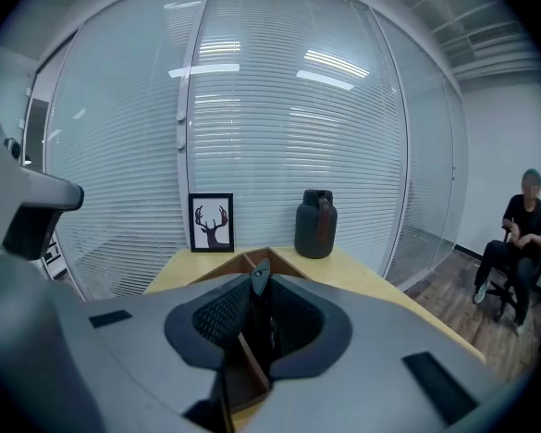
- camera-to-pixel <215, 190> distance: 0.473 m
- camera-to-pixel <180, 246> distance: 0.500 m
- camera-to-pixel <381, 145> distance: 0.531 m
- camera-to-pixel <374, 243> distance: 0.693 m
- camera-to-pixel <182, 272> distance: 0.336 m
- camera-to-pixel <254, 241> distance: 0.549 m
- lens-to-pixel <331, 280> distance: 0.340 m
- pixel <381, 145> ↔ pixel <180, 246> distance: 1.016 m
